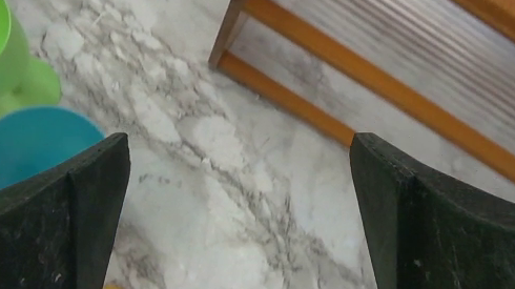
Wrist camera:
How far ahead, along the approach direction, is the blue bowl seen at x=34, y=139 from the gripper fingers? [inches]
2.9 inches
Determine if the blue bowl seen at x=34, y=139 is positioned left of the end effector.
Yep
